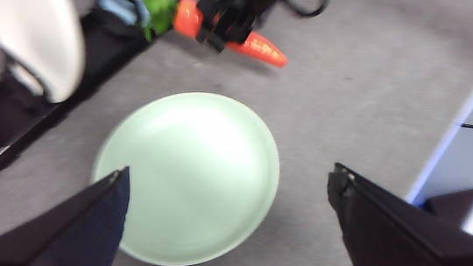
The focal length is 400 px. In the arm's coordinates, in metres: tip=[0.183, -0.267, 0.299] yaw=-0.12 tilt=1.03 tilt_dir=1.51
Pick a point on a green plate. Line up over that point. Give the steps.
Green plate: at (200, 153)
Going straight down, the gripper lands: below the picture
Offset right in the picture ≈ -0.064 m
Offset up in the picture ≈ 0.175 m
Picture right, in the arm's axes = (cos(yaw), sin(yaw)) = (cos(-0.12), sin(-0.12)) = (0.993, -0.120)
Picture up, in the arm's axes = (-sin(yaw), cos(yaw)) = (0.120, 0.993)
Move = offset right × picture right + offset up × picture up = -0.064 × (0.993, -0.120) + 0.175 × (0.120, 0.993) = (-0.043, 0.181) m
New position = tip + move = (0.183, -0.267) + (-0.043, 0.181) = (0.140, -0.086) m
Length of the move = √((-0.043)² + 0.181²) = 0.186 m
Lined up to begin with (within 0.02 m)? 0.186 ≥ 0.02, so no
